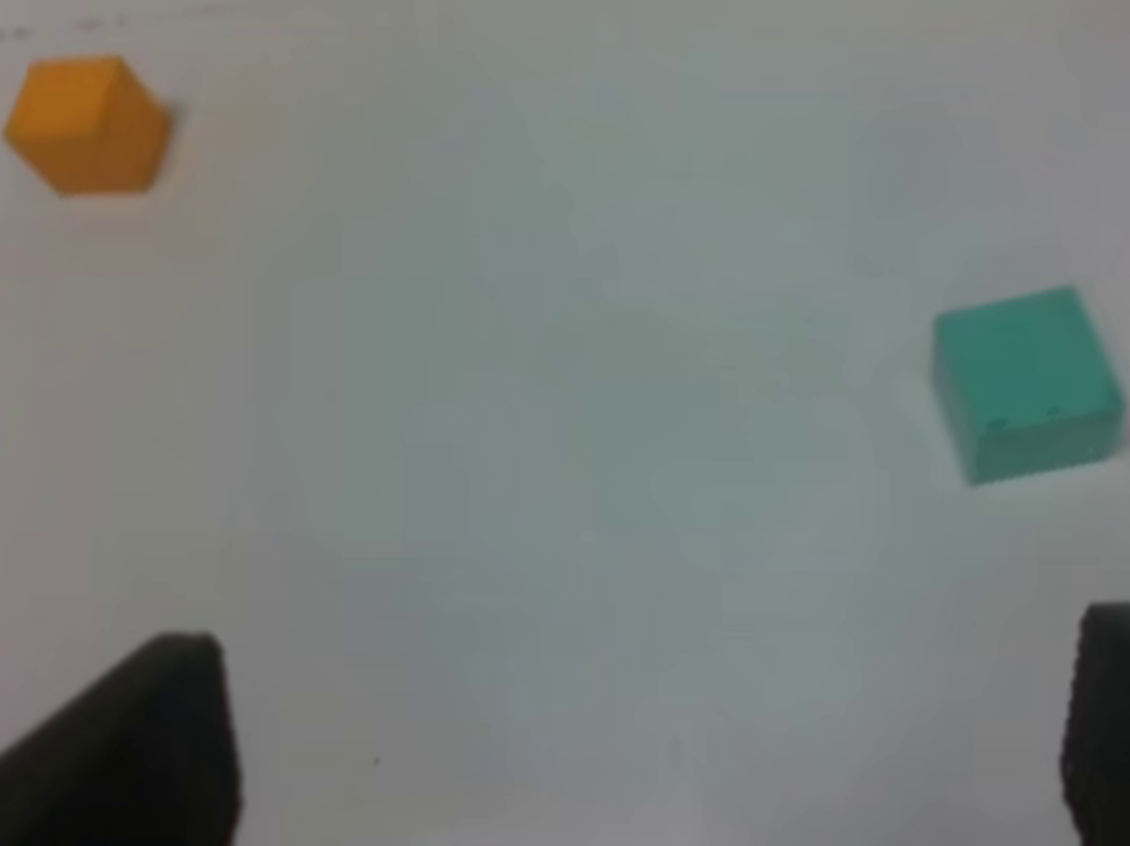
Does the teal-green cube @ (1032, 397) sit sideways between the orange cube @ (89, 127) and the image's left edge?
No.
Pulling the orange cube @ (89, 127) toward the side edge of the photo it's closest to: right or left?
Left.
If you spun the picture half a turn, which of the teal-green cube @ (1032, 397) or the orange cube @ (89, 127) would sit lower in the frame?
The orange cube.
